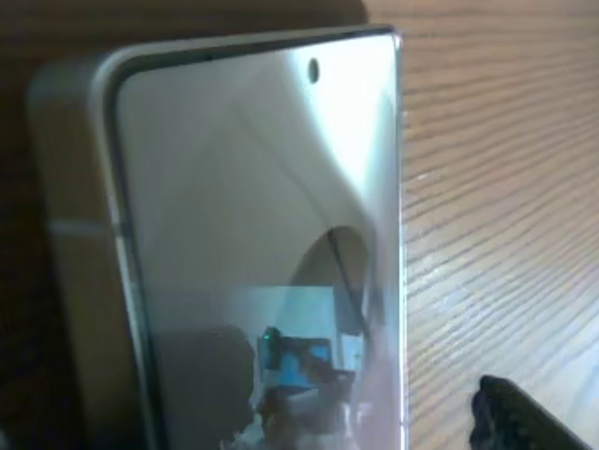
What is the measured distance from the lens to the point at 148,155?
0.07 metres

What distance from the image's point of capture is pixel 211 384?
0.08 meters

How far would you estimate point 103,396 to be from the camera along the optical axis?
0.250ft

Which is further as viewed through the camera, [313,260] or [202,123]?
[313,260]

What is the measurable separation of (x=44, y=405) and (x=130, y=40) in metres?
0.05

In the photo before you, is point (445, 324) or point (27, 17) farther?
point (445, 324)

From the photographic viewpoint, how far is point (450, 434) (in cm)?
17.4

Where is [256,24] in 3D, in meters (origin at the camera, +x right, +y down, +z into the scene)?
(-0.007, -0.033, 0.095)

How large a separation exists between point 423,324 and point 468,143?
0.159 ft

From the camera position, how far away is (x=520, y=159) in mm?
171

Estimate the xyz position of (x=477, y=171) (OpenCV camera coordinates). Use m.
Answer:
(0.048, -0.014, 0.155)

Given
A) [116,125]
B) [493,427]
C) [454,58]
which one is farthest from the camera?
[454,58]

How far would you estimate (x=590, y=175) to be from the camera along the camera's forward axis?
8.51 inches

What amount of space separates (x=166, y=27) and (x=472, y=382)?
0.459ft

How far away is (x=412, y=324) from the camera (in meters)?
0.15

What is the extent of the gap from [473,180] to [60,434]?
0.11 meters

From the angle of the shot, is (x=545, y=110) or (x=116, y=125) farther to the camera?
(x=545, y=110)

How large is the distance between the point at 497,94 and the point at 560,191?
0.06m

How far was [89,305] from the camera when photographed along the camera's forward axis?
0.07m

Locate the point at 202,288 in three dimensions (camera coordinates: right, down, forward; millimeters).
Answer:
(-13, 8, 79)

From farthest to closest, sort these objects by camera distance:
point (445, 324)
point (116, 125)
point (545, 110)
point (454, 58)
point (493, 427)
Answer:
1. point (545, 110)
2. point (445, 324)
3. point (454, 58)
4. point (493, 427)
5. point (116, 125)

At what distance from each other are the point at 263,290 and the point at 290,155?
2.1cm

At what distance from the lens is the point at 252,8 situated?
0.09 m
